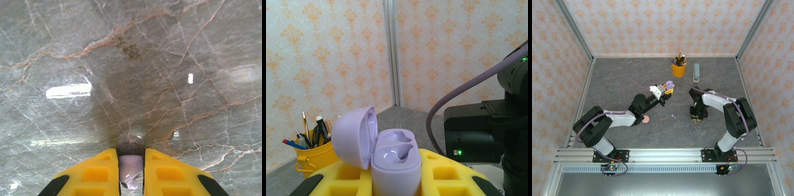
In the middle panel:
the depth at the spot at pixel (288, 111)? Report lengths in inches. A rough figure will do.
Approximately 19 in.
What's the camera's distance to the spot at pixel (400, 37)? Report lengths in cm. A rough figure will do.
Approximately 74 cm.
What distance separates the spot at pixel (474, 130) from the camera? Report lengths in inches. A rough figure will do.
Approximately 7 in.
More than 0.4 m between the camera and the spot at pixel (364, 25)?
Yes.
